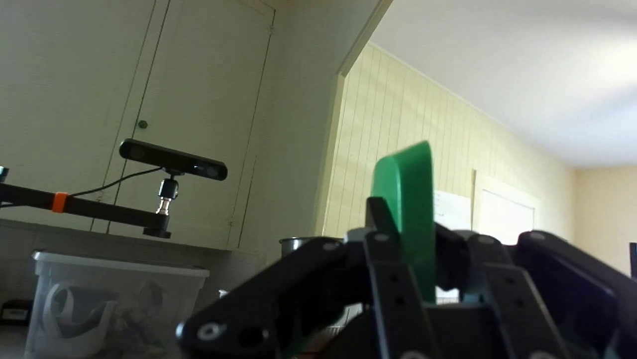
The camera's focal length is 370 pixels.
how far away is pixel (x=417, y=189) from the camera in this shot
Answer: about 14.0cm
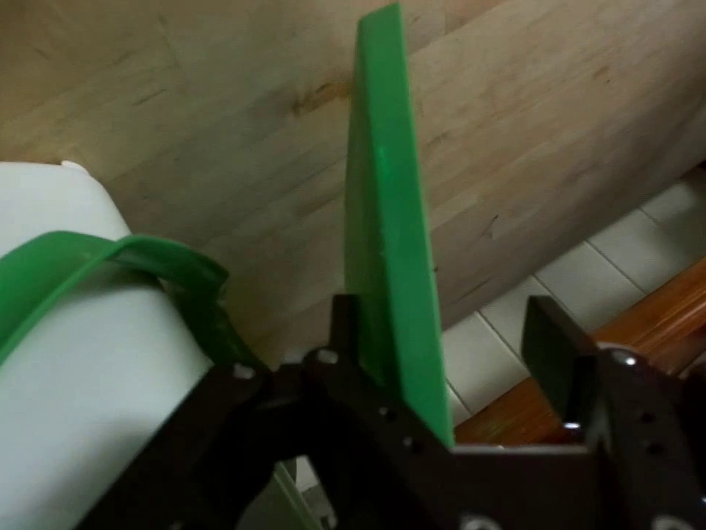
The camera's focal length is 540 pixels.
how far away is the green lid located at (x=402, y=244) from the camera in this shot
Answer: about 12.6cm
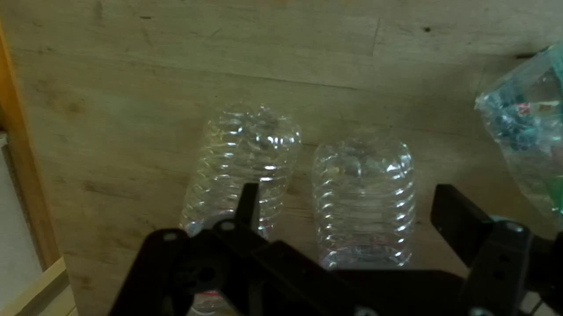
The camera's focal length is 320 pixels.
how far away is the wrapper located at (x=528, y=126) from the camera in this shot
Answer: about 19.5cm
